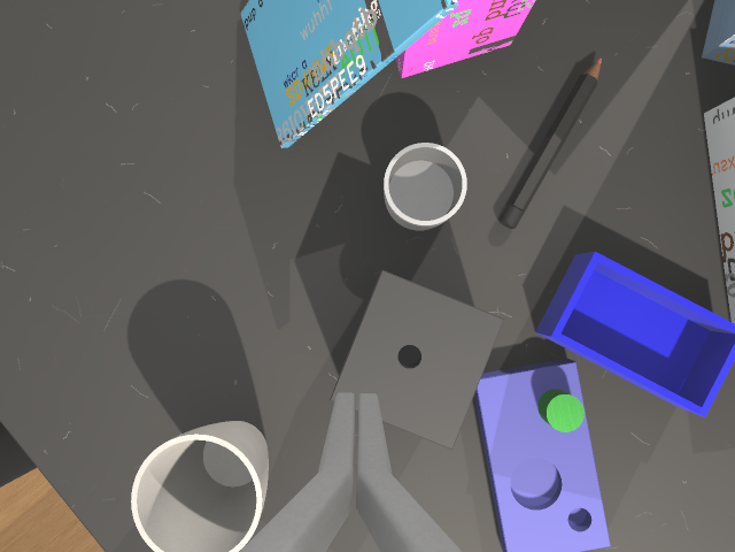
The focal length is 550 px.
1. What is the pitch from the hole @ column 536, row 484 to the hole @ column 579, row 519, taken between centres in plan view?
roughly 3 cm
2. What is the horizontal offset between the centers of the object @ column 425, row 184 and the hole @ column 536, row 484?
roughly 16 cm
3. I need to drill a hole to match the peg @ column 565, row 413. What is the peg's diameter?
roughly 2 cm
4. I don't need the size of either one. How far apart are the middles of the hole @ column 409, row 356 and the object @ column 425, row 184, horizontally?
roughly 8 cm
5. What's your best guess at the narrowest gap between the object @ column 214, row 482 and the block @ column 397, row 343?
roughly 4 cm
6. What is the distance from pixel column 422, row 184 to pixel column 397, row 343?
roughly 10 cm
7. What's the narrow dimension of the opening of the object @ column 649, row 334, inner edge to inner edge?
roughly 4 cm
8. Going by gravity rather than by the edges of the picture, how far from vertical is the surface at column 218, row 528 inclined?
roughly 8°
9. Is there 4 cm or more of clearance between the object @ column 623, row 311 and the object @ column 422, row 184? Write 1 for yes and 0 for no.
1
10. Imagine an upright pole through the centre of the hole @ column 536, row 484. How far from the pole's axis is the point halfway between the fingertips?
roughly 12 cm
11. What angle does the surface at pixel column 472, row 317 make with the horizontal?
roughly 0°
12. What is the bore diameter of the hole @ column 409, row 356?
roughly 1 cm
